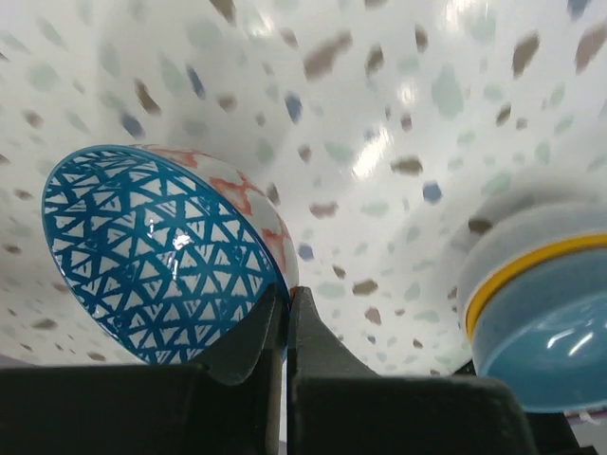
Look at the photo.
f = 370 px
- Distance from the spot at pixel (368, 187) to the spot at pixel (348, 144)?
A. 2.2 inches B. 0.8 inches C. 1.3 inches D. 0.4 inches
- C
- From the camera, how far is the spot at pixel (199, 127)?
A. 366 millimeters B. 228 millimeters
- B
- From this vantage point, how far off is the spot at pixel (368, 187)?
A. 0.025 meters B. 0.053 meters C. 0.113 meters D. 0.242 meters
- D
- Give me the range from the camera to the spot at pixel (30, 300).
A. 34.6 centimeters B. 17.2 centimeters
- A
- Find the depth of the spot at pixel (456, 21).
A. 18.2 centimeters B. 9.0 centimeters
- A
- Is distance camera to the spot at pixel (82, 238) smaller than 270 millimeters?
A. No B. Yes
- B
